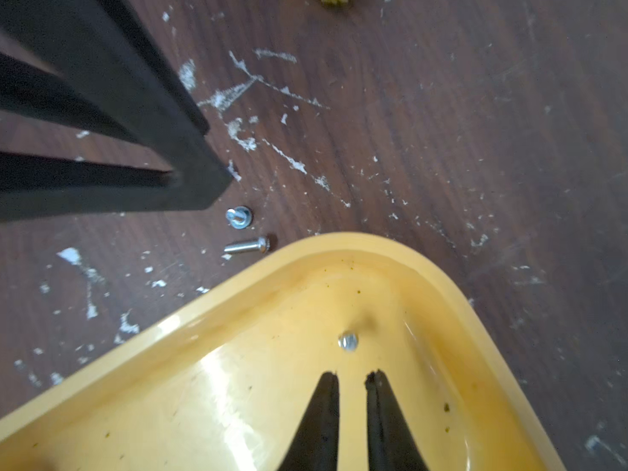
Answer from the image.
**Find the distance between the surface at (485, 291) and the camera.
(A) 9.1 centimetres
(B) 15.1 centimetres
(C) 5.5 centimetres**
(B)

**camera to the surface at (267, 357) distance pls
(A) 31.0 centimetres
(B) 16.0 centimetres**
(B)

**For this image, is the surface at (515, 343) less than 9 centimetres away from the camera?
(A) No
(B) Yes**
(A)

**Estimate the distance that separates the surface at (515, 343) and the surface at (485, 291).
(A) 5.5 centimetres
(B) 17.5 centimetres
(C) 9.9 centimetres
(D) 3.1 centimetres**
(D)

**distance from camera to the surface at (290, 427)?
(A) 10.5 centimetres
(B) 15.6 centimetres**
(B)

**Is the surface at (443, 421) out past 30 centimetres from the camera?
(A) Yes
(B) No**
(B)

